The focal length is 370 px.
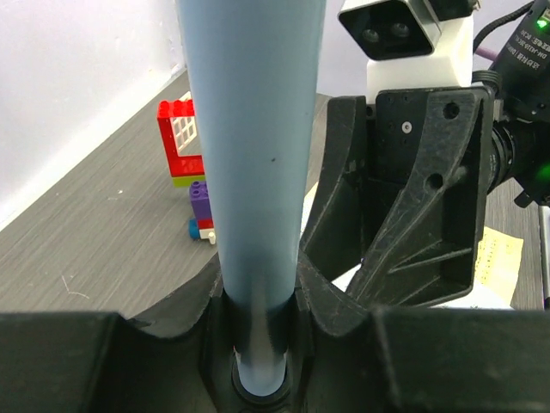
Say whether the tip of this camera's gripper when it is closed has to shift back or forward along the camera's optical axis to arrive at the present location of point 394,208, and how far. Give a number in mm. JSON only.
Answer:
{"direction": "forward", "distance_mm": 28}

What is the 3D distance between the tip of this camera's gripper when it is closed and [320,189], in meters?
0.07

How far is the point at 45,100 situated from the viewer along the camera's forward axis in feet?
1.79

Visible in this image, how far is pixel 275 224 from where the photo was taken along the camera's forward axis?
78 mm

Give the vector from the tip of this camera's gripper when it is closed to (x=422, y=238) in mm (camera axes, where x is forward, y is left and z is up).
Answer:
(30, -77, 3)

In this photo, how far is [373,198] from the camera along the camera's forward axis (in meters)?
0.22

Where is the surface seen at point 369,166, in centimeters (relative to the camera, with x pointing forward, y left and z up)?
(21.7, -5.5, 2.3)

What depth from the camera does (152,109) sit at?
2.336ft

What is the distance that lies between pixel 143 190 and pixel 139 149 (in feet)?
0.34

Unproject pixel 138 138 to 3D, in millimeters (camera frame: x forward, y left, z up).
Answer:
(652, 242, 121)

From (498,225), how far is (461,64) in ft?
1.41

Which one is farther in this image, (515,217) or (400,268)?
(515,217)

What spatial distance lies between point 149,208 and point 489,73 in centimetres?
45.6

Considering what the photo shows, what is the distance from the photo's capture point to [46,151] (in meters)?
0.57

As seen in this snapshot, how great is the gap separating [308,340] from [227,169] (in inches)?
1.53

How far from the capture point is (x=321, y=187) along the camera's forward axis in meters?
0.21

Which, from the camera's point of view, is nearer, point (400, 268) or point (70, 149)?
point (400, 268)

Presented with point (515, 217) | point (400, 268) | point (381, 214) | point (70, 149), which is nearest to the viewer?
point (400, 268)

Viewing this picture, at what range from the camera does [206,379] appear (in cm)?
8.1

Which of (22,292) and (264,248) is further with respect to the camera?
(22,292)

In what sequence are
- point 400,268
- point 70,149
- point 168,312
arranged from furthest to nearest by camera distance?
point 70,149
point 400,268
point 168,312

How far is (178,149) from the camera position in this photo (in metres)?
0.49

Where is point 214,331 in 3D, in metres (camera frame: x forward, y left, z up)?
(0.091, 0.015, -0.031)

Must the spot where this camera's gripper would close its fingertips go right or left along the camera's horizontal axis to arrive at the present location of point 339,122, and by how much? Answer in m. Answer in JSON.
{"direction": "right", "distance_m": 0.043}

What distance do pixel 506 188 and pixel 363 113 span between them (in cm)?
49.5

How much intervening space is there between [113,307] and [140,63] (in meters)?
0.48

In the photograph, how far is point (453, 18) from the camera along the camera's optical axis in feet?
0.59
